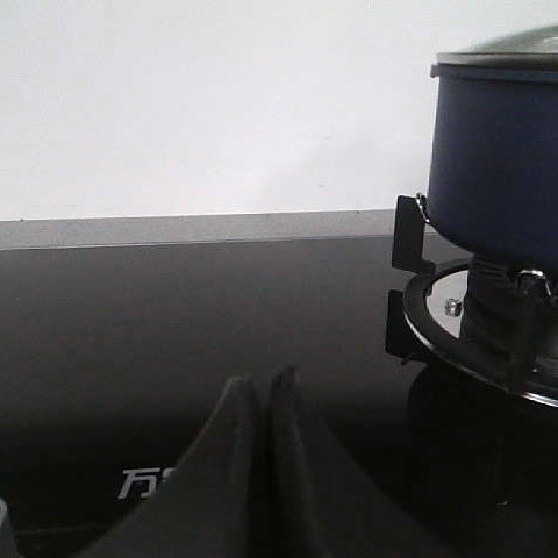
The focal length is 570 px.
- How far left/right must the TCP travel to sit in line with the pot at (536, 164)? [centimeters] Just the number. Use signs: + is right.
= 11
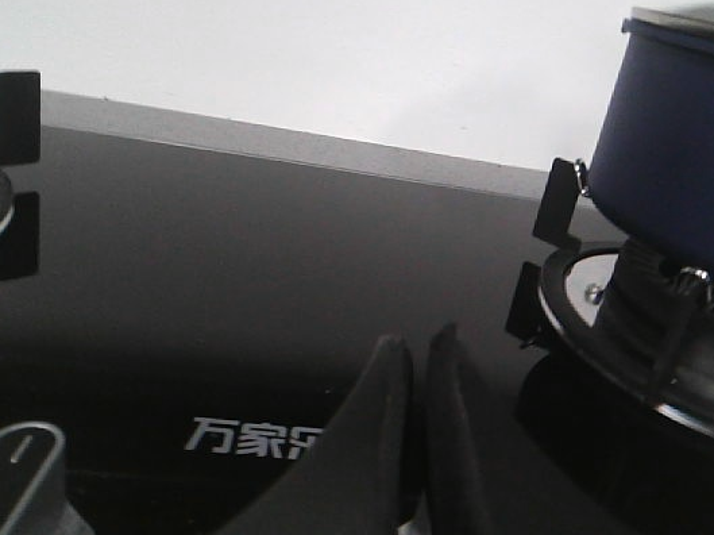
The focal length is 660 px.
- How far left/right must the TCP travel to sit in line with the stove knob at (30, 466)? [centimeters] Just the number. Positive means right.
= -8
